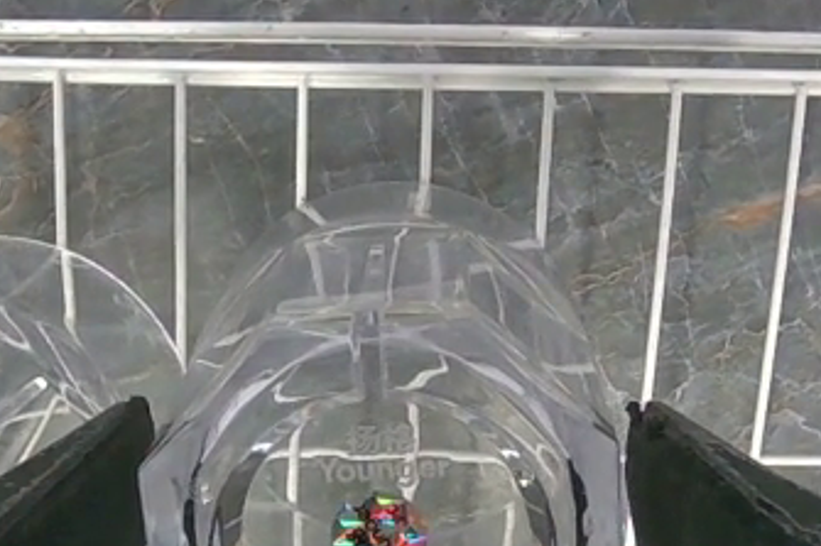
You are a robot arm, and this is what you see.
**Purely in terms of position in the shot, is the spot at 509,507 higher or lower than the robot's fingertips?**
lower

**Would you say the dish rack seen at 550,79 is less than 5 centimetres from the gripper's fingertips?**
no

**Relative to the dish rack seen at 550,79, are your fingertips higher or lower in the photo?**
lower

